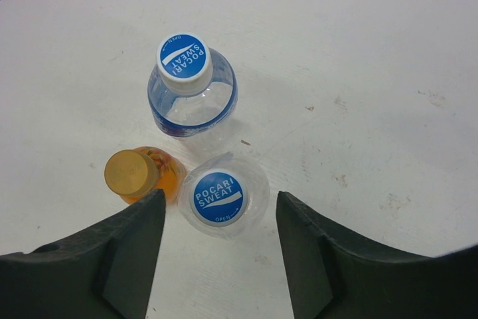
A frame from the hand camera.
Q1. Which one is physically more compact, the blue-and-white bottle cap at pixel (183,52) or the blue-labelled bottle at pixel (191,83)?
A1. the blue-and-white bottle cap

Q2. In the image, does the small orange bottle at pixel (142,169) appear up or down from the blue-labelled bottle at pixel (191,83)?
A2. down

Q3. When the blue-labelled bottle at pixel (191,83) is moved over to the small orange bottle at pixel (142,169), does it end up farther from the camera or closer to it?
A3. farther

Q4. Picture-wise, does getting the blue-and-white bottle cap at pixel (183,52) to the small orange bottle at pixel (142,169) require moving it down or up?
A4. down

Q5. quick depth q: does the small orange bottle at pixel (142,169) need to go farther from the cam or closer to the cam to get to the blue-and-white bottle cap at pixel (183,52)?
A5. closer

